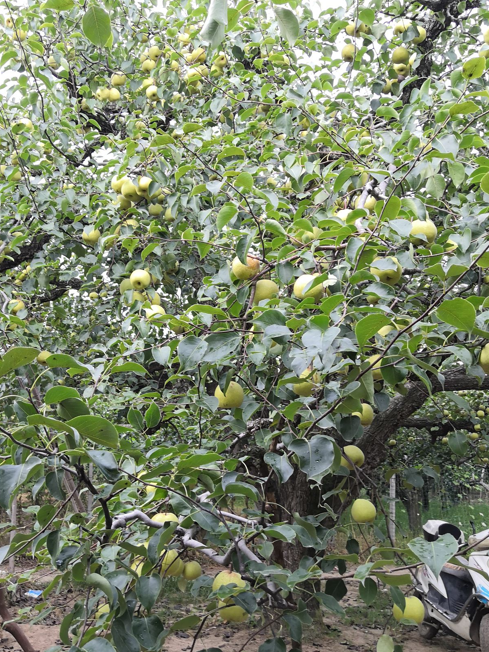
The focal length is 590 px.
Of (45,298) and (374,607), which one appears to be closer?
(45,298)

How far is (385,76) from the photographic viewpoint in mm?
3437

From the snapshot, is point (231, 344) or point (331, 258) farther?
point (331, 258)

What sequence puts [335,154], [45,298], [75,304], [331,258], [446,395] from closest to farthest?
[446,395] < [331,258] < [335,154] < [45,298] < [75,304]

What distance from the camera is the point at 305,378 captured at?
1.32 m

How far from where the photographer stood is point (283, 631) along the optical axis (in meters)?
2.63

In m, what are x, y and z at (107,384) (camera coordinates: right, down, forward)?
(-0.50, 0.21, 2.10)

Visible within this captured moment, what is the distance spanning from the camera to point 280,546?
1968 millimetres

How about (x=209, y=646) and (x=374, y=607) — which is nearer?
(x=209, y=646)

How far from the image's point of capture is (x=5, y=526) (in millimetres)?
1182

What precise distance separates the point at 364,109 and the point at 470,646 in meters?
4.79

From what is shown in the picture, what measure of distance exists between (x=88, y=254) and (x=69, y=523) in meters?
2.20

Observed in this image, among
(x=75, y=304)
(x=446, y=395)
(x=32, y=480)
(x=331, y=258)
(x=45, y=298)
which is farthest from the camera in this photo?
(x=75, y=304)

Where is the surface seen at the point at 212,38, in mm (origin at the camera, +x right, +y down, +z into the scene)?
(-42, -372, 753)

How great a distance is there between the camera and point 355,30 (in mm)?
1956

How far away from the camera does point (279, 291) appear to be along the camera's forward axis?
1.77 metres

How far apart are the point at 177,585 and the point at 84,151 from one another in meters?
3.31

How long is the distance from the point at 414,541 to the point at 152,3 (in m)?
4.25

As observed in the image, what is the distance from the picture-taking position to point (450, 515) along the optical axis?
13.0 meters

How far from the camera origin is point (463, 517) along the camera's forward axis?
12.5 metres

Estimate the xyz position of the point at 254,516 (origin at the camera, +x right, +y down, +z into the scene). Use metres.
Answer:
(0.02, 0.43, 1.35)

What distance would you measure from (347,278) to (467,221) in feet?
1.07

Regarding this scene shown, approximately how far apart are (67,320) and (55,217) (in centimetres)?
150
